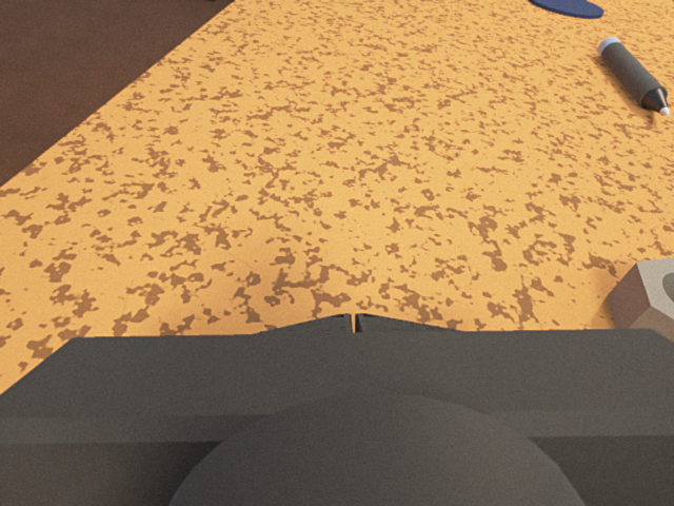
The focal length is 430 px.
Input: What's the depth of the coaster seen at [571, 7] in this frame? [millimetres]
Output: 500 mm
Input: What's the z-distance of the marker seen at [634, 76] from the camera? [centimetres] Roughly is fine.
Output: 33 cm
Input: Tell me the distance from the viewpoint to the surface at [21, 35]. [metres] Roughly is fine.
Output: 1.71 m
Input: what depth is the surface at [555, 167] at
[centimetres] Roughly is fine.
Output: 25 cm
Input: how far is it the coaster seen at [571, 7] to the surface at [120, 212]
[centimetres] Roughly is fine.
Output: 55 cm
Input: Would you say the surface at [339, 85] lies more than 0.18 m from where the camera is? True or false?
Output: true
